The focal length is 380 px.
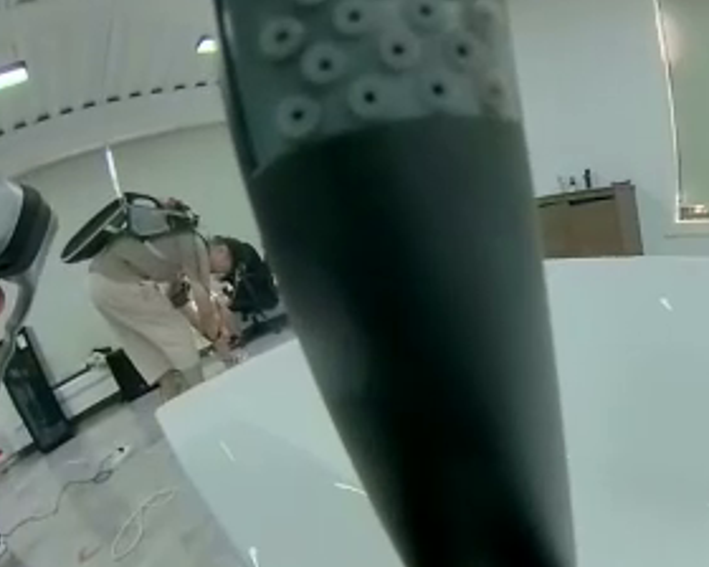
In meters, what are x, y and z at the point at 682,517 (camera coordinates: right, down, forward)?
(0.554, 0.401, 0.407)

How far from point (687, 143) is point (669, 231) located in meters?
0.776

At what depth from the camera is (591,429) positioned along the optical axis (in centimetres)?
63.2

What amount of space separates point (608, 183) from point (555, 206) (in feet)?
2.102

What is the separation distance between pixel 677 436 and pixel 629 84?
10.893 ft

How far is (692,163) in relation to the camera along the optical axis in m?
2.346

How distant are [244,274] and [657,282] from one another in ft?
14.788

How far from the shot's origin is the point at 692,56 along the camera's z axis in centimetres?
218.4

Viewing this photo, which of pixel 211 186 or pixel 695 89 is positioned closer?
pixel 695 89

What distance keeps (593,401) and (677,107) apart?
3.186m

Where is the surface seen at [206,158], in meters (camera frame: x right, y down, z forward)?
(-1.886, -1.575, 5.185)

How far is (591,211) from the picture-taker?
8.546ft

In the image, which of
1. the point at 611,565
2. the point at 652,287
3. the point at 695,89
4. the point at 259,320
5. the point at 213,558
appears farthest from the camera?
the point at 259,320

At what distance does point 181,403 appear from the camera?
539mm

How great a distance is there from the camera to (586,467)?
0.613 meters

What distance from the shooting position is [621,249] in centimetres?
244.8

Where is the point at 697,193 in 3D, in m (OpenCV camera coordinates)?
(2.647, -0.960, 2.346)

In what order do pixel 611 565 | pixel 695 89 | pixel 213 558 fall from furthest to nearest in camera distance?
pixel 695 89, pixel 213 558, pixel 611 565

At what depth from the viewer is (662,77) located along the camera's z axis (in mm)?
2375

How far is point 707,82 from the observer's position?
6.959ft

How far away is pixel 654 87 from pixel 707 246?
1.413 m

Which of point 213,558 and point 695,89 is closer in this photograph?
point 213,558
